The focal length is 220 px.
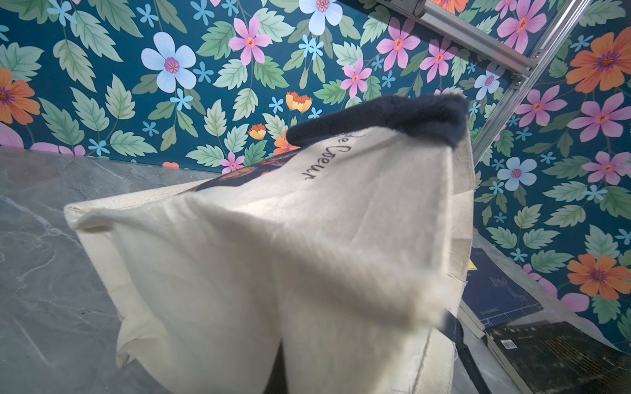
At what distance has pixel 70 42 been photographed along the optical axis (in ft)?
1.099

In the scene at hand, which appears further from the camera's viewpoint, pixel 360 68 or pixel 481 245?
pixel 481 245

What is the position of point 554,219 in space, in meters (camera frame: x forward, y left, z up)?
(0.560, -0.576, -0.052)

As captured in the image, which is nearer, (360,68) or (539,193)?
(360,68)

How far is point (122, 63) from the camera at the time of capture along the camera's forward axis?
36.7 centimetres

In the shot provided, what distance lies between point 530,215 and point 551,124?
214 millimetres

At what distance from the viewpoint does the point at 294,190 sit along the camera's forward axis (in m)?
0.081

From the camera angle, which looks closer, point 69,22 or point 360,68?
point 69,22

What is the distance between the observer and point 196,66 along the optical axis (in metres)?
0.403

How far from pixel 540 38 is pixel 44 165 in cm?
106.5

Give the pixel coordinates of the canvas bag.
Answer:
[307,255]

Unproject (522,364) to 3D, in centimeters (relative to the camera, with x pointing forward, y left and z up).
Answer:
(31.4, -28.3, -21.6)

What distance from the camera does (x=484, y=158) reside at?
69.4 centimetres

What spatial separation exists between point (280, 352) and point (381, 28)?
1.825 feet

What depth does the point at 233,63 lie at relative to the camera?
16.43 inches

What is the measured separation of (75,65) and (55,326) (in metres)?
0.392

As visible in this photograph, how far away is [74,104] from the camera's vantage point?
372 mm

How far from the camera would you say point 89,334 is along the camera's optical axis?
194 mm
